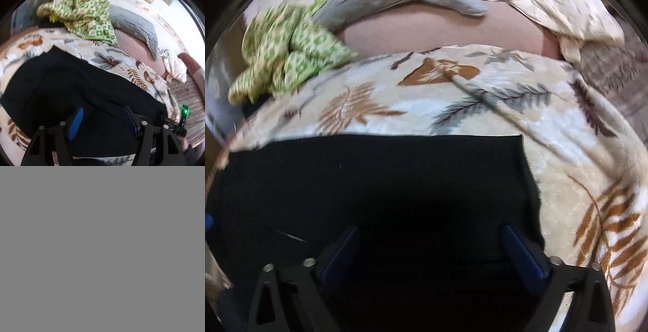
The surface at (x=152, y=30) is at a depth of seventeen inches.
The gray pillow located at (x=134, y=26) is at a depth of sixteen inches.
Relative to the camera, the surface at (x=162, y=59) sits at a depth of twenty-two inches.
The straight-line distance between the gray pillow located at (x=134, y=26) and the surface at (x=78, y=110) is twenty-three inches.
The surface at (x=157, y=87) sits eighteen inches from the camera.
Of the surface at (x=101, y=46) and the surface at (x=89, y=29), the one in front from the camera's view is the surface at (x=89, y=29).
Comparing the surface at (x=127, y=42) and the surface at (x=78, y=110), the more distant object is the surface at (x=127, y=42).
